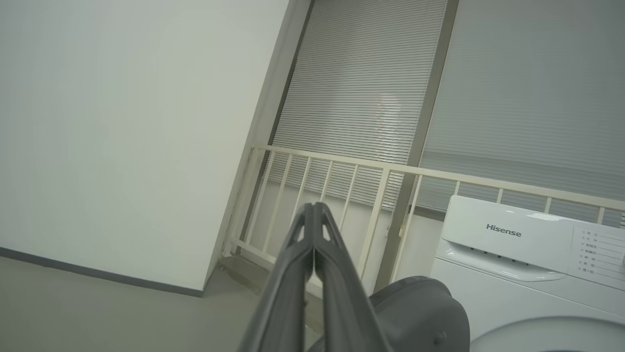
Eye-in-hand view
[INFO] distance camera to the point at [519, 225]: 0.441m.
[INFO] camera-to-point at [455, 285] distance: 0.467m.
[INFO] distance camera to the point at [547, 291]: 0.399m.
[INFO] measured depth of the point at [471, 265]: 0.463m.
[INFO] distance camera to the point at [462, 204]: 0.500m.
[INFO] the point at [522, 264] camera depth: 0.427m.
[INFO] measured depth of the point at [531, 331]: 0.396m.
